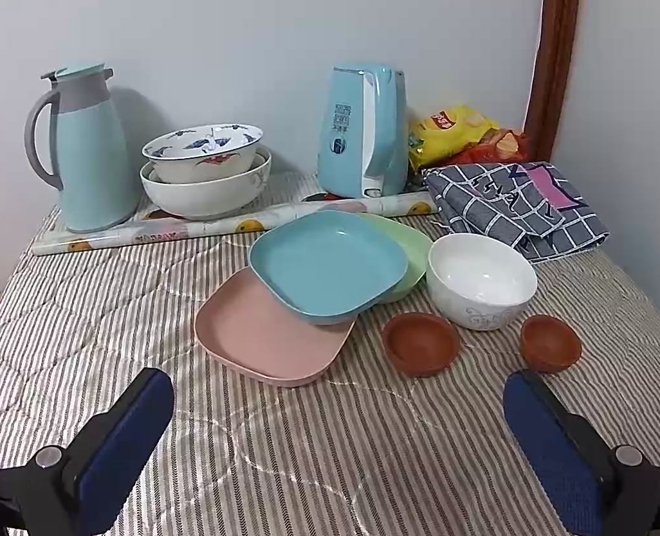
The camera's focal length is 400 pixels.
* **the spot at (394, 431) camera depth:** 12 inches
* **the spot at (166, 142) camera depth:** 22 inches
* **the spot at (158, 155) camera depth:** 21 inches
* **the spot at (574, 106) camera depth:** 25 inches
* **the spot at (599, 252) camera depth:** 21 inches
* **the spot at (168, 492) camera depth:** 10 inches
